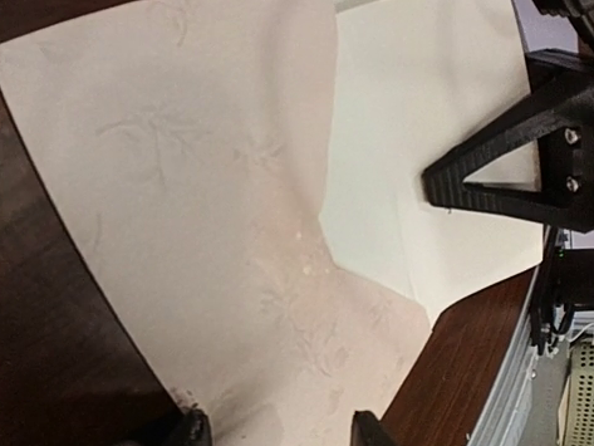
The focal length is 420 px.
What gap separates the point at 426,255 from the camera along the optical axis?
0.567 ft

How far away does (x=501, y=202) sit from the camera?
0.521 feet

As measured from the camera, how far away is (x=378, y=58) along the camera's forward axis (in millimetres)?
142

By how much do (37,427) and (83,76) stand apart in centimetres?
7.3

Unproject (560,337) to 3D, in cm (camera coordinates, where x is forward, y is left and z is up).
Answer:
(42.6, -31.4, -13.7)

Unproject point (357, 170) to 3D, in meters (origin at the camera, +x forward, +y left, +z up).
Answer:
(0.143, -0.021, 0.018)

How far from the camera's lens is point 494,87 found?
0.14 meters

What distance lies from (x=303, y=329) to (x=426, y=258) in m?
0.08

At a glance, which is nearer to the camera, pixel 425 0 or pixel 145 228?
pixel 145 228

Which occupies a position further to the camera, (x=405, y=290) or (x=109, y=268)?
(x=405, y=290)

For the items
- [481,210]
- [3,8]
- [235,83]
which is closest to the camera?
[3,8]

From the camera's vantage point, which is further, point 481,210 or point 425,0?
point 481,210

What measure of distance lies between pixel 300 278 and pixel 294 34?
75mm

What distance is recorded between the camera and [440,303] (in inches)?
7.31

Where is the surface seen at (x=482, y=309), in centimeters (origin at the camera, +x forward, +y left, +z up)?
(24.6, -11.7, -5.5)

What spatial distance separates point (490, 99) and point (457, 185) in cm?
3.6

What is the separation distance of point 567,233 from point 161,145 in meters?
0.55

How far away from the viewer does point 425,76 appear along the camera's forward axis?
14.4 cm

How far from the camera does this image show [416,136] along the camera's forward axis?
15.5 centimetres

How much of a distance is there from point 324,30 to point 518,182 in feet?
0.33

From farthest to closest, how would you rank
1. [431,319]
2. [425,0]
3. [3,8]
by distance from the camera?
[431,319] → [425,0] → [3,8]

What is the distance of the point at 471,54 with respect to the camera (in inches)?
5.49

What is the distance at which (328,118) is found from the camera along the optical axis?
133 millimetres
